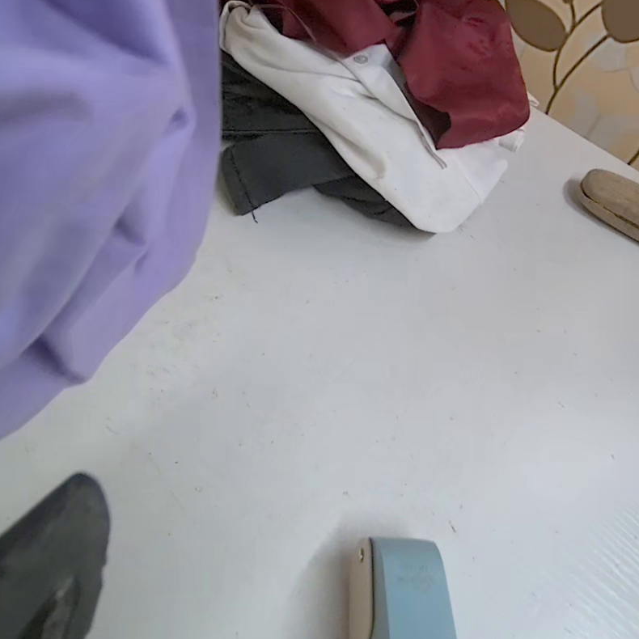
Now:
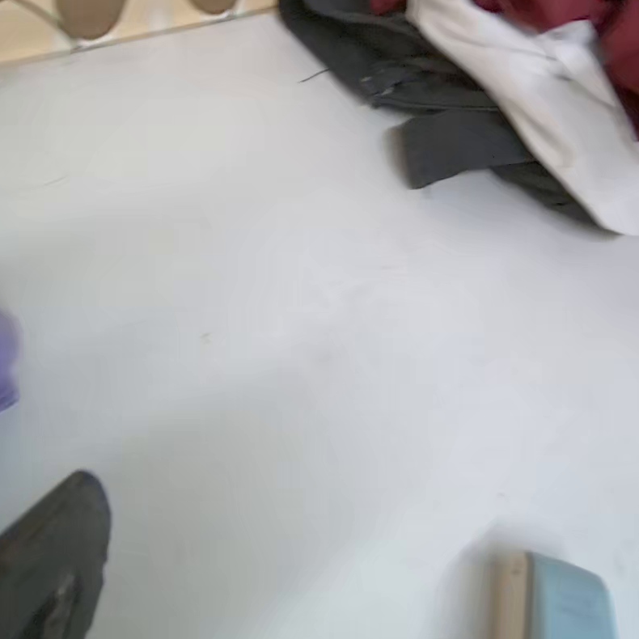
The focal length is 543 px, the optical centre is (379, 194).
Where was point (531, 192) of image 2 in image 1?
[352, 205]
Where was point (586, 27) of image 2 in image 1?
[383, 51]
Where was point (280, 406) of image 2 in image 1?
[110, 461]
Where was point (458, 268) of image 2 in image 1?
[289, 286]
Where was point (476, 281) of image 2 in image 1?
[307, 296]
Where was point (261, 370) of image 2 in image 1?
[85, 428]
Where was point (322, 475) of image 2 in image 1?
[163, 521]
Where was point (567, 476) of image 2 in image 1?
[403, 460]
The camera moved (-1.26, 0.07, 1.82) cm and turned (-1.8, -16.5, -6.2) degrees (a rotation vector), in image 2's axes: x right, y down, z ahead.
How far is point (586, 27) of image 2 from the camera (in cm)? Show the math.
Same point in image 1: (383, 51)
Lens distortion: small, but non-square pixels can throw off triangulation
Depth ≈ 43.7 cm
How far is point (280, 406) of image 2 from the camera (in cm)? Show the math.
Same point in image 1: (110, 461)
Lens distortion: small, but non-square pixels can throw off triangulation
Depth ≈ 31.2 cm
